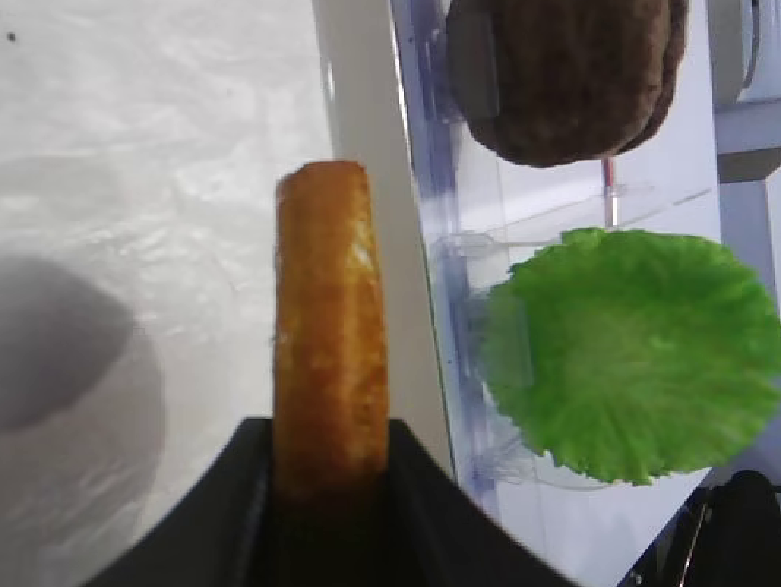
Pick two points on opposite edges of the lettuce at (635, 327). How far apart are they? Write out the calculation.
Actual size: about 10.5 cm
Edge pixels: (627, 480), (641, 232)
Size in the image = sqrt((641 - 627)^2 + (480 - 232)^2) = 248 px
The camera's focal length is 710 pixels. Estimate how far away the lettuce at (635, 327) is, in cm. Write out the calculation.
Distance from the camera = focal length * actual size / size in the image = 710 * 10.5 / 248 = 30.1 cm
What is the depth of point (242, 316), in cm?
22.9
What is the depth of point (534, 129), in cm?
27.4
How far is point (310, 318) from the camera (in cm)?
10.2
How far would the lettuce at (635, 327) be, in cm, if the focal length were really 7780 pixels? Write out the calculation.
Distance from the camera = focal length * actual size / size in the image = 7780 * 10.5 / 248 = 329.4 cm
